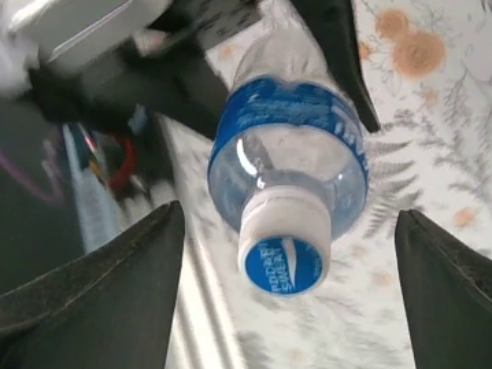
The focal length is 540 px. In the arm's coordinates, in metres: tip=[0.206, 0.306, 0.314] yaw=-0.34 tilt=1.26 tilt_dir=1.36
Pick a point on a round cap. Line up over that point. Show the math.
Round cap: at (285, 233)
Where the gripper would land: (315, 234)
Gap right in the picture ≈ -0.008 m
Gap up in the picture ≈ -0.001 m
Picture right, in the arm's axes = (cos(yaw), sin(yaw)) = (cos(-0.34), sin(-0.34)) = (0.943, -0.333)
Picture up, in the arm's axes = (-sin(yaw), cos(yaw)) = (0.333, 0.943)
Move = gap right * picture right + gap up * picture up = -0.008 * (0.943, -0.333) + (-0.001) * (0.333, 0.943) = (-0.008, 0.002) m
New position = tip + move = (0.206, 0.306) + (-0.008, 0.002) = (0.198, 0.308) m
Length of the move = sqrt((-0.008)^2 + 0.002^2) = 0.008 m
Already lined up (within 0.02 m)? 0.008 < 0.02, so yes
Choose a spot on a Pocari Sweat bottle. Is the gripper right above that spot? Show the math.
Pocari Sweat bottle: at (288, 173)
Where the gripper would land: (315, 234)
Gap right in the picture ≈ -0.014 m
Gap up in the picture ≈ 0.025 m
Picture right, in the arm's axes = (cos(yaw), sin(yaw)) = (cos(-0.34), sin(-0.34)) = (0.943, -0.333)
Picture up, in the arm's axes = (-sin(yaw), cos(yaw)) = (0.333, 0.943)
Move = gap right * picture right + gap up * picture up = -0.014 * (0.943, -0.333) + 0.025 * (0.333, 0.943) = (-0.005, 0.028) m
New position = tip + move = (0.206, 0.306) + (-0.005, 0.028) = (0.201, 0.334) m
Length of the move = sqrt((-0.005)^2 + 0.028^2) = 0.028 m
Lined up (within 0.02 m)? 0.028 >= 0.02, so no
